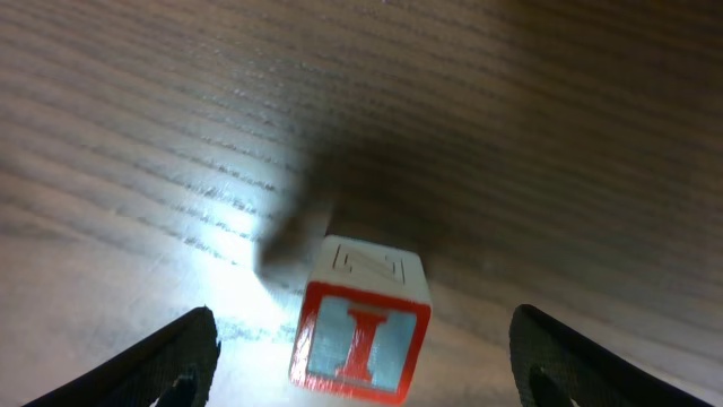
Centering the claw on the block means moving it 0.002 m right and 0.015 m up.
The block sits 0.084 m from the camera.
